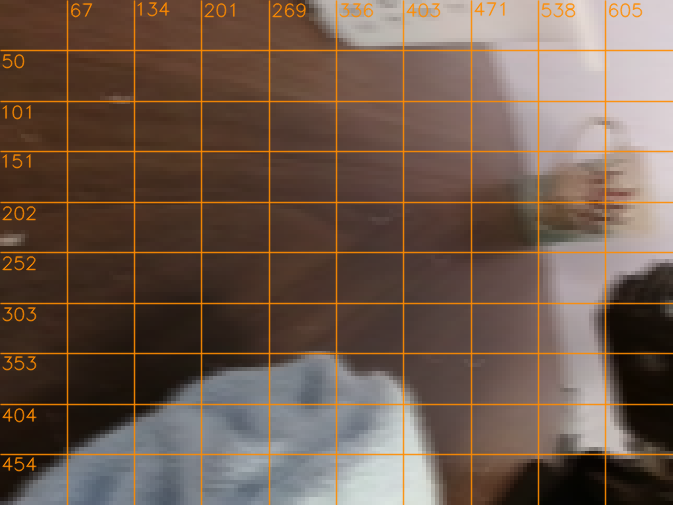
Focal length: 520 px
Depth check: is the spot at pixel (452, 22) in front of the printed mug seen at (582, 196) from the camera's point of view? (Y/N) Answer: Y.
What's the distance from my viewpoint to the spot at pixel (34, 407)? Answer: 8.3 cm.
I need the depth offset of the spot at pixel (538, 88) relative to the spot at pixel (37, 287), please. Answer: 55.7 cm.
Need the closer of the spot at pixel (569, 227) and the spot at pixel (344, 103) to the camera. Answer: The spot at pixel (344, 103).
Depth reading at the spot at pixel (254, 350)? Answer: 14.1 cm.
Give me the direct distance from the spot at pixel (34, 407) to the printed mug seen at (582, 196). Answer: 50.2 cm.
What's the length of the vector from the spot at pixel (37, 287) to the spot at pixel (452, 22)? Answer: 17.3 cm.
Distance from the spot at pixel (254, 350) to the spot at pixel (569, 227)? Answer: 44.1 cm.
